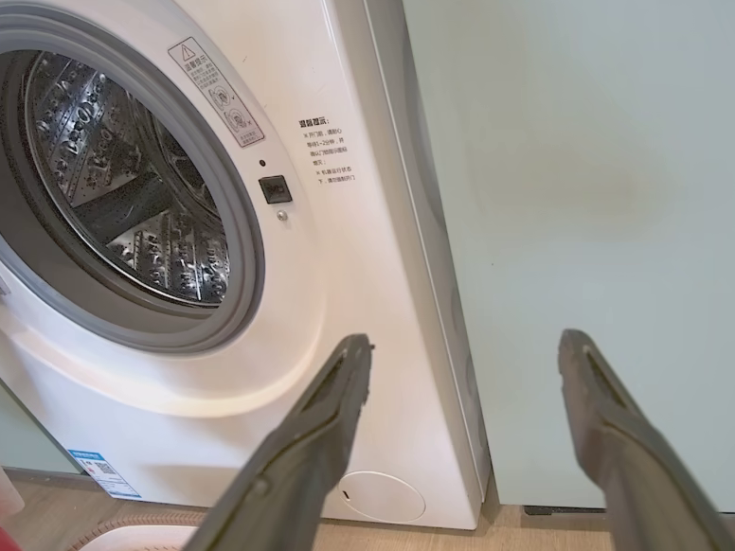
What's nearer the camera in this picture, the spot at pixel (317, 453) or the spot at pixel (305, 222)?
the spot at pixel (317, 453)
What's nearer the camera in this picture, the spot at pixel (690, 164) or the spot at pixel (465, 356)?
the spot at pixel (690, 164)
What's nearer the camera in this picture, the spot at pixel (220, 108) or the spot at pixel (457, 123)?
the spot at pixel (457, 123)
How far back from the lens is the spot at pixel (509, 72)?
around 28cm
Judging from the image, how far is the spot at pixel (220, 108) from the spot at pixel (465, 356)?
around 29cm
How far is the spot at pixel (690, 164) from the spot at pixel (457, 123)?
around 16cm
